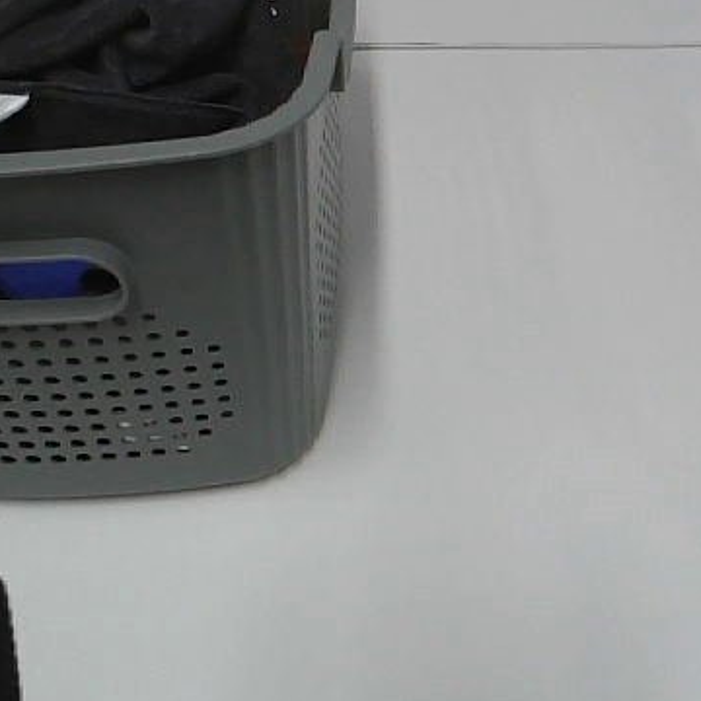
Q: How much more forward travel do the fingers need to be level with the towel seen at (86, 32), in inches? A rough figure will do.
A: I'd say 16 inches.
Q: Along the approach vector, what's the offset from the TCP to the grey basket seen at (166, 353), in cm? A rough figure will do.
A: 24 centimetres.
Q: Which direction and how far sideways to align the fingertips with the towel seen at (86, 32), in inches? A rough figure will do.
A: Best guess: 6 inches left.
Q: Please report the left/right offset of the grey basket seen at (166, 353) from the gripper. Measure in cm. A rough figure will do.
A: For the grey basket seen at (166, 353): 8 centimetres left.
